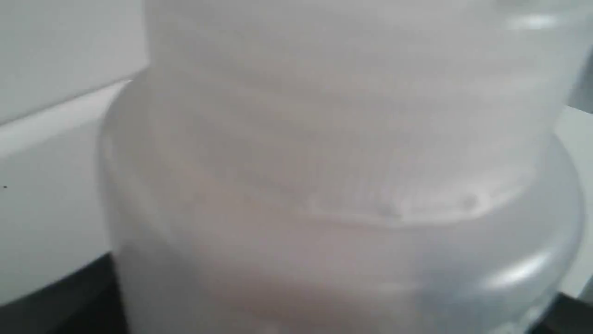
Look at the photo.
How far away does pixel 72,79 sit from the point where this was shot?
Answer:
31.7 centimeters.
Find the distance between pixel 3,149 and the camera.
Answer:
24.5 centimeters.
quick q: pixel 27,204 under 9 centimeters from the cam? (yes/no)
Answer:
No.
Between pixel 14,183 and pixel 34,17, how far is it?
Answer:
19.0 centimeters.
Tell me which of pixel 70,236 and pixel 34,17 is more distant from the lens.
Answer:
Pixel 34,17.
